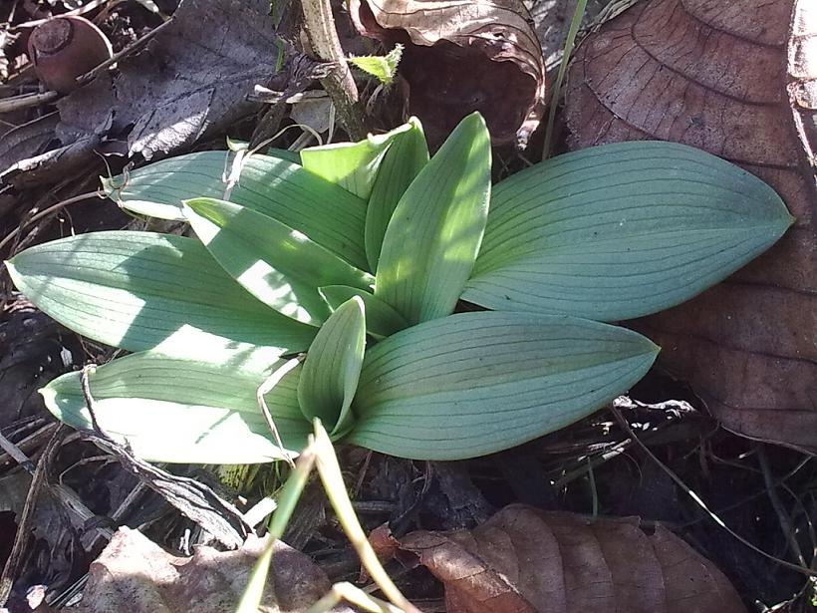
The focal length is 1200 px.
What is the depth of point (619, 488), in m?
0.184
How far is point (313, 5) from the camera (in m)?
0.178
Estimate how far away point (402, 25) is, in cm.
18.9
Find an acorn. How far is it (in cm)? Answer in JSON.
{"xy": [67, 51], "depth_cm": 23.3}
